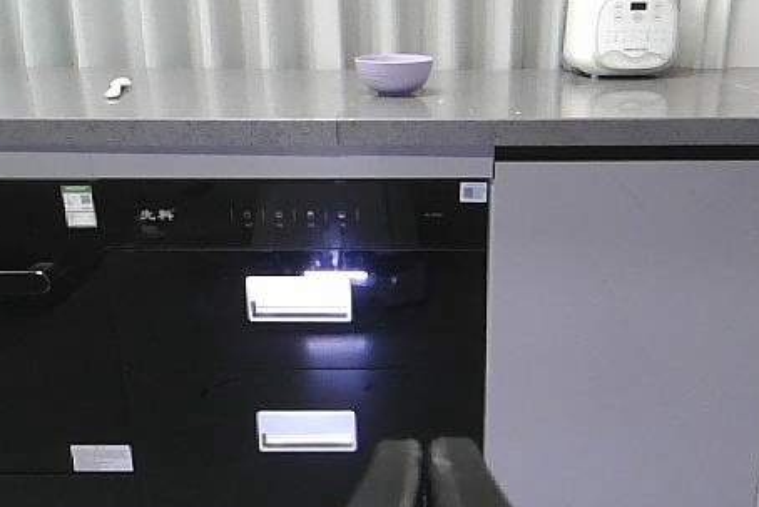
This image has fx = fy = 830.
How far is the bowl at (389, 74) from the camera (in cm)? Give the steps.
Actual size ~ 11.2 cm
Endpoints: (360, 74), (428, 74)
Size in pixels = 428 - 360 = 68 px
Distance = focal length * actual size / size in pixels = 830 * 11.2 / 68 = 136.7 cm
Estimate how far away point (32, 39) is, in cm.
177.2
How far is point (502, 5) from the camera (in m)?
1.717
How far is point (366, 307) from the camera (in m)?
1.295
